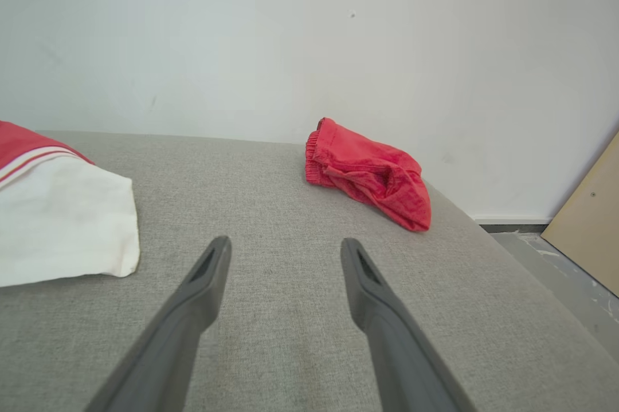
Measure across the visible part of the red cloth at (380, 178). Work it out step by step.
True span ≈ 15.0 cm
Opposite edges: (306, 143), (429, 201)
Span in the image = √((429 - 306)² + (201 - 143)²) = 136 px
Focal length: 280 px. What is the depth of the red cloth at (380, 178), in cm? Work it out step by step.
Distance = focal length · true span / span in the image = 280 · 15.0 / 136 = 30.9 cm
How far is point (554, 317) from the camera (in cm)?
23.3
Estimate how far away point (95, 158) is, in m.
0.31
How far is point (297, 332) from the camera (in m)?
0.18
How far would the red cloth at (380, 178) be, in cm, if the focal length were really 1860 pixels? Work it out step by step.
Distance = focal length · true span / span in the image = 1860 · 15.0 / 136 = 205.1 cm
